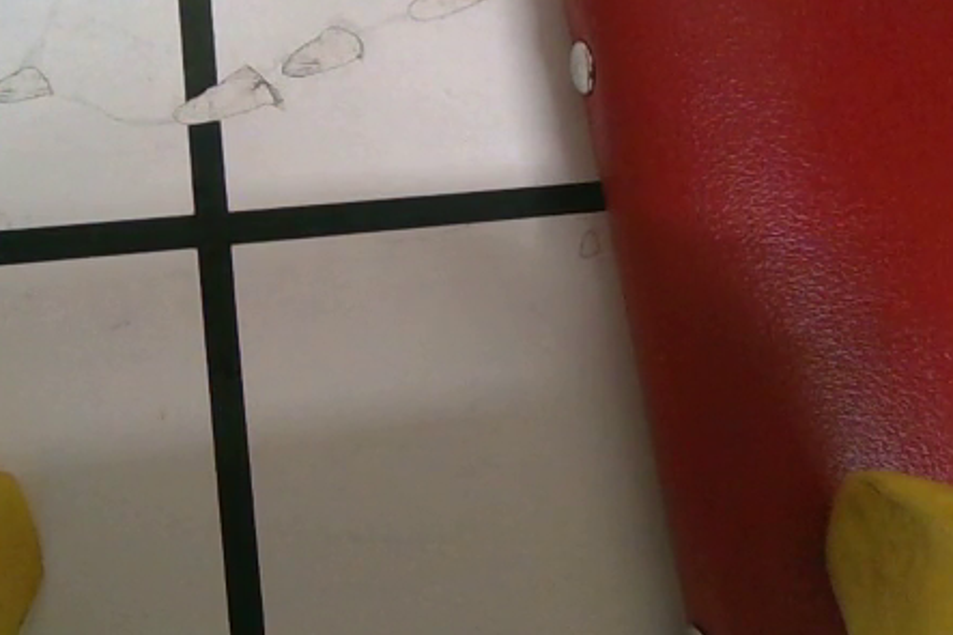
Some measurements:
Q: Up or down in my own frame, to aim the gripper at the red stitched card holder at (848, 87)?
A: up
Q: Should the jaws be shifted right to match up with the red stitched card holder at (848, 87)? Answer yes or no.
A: Yes.
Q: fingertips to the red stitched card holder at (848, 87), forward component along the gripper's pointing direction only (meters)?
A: 0.028
